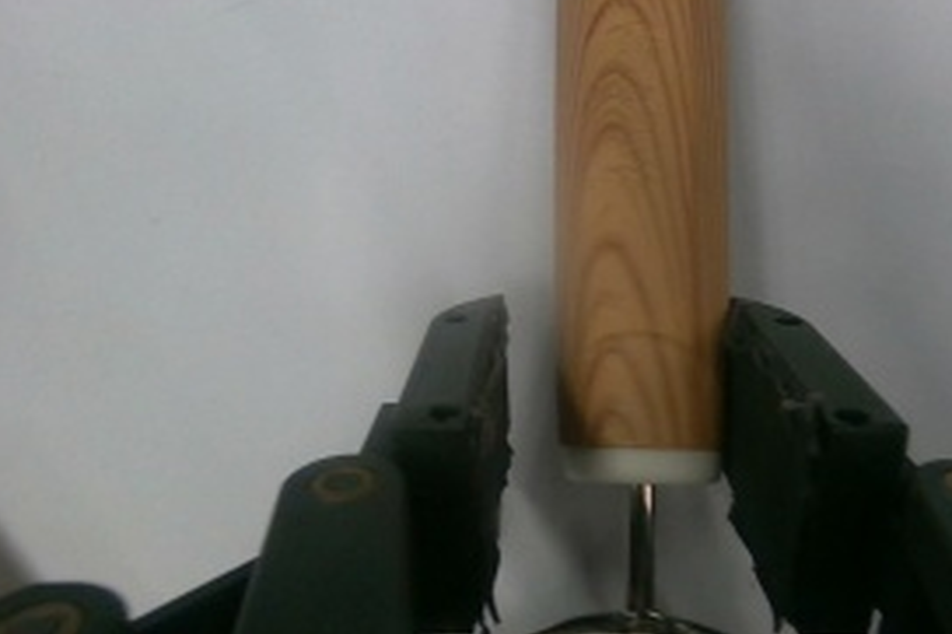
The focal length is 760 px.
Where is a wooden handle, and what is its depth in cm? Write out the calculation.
Pixel: (638, 110)
Edge pixels: (558, 196), (726, 196)
Size in the image = 726 - 558 = 168 px
Physical size ≈ 2.0 cm
Depth = focal length * physical size / size in the image = 760 * 2.0 / 168 = 9.0 cm
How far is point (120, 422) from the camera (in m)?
0.12
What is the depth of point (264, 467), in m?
0.12
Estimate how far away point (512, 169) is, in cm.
12.0
